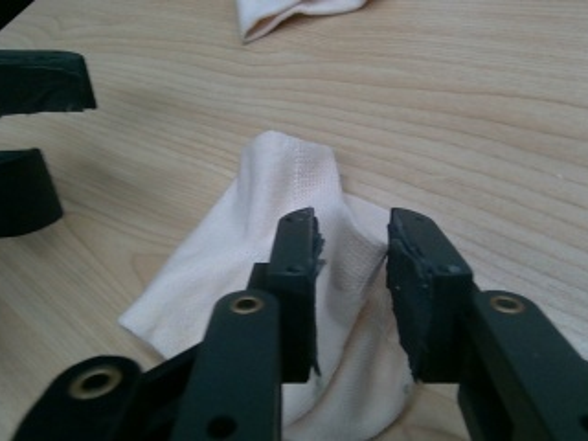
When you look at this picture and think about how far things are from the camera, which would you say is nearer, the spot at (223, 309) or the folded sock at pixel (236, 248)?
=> the spot at (223, 309)
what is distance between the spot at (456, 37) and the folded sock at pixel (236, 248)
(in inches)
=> 5 in
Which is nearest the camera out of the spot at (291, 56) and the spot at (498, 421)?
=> the spot at (498, 421)
